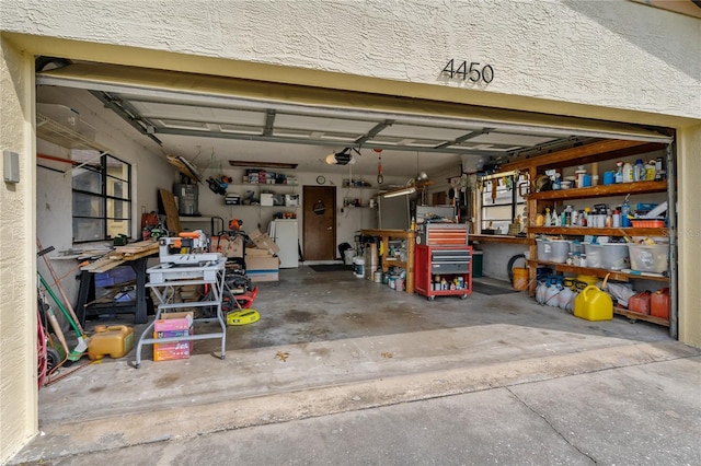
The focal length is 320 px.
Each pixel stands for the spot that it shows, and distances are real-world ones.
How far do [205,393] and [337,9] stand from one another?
104 inches

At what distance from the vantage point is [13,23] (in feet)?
4.96

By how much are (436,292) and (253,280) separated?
3.55m

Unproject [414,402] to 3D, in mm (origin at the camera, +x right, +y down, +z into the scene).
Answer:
(431, 1137, 2121)

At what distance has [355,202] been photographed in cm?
933

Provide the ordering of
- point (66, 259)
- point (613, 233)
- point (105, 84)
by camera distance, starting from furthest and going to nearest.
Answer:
point (613, 233)
point (66, 259)
point (105, 84)

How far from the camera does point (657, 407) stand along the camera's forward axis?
2.06 metres

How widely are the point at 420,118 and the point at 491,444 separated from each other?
2.27 meters

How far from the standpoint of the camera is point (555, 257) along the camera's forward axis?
4.75 m

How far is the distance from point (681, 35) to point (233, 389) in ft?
15.1

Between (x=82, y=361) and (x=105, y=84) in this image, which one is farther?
(x=82, y=361)

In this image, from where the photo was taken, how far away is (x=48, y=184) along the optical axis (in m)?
3.12

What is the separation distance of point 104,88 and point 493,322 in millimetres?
4164

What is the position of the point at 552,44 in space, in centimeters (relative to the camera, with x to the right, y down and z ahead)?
(148, -138, 230)

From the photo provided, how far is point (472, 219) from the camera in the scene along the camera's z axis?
22.5 ft

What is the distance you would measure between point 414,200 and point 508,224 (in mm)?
2749

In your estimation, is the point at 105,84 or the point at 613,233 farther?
the point at 613,233

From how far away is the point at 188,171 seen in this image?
6238 mm

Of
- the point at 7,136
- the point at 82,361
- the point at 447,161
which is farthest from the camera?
the point at 447,161

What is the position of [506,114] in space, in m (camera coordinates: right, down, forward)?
(1.43, -1.09, 2.88)

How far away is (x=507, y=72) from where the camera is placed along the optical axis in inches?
87.4

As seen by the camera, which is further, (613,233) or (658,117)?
(613,233)

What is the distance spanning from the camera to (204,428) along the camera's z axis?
6.01ft
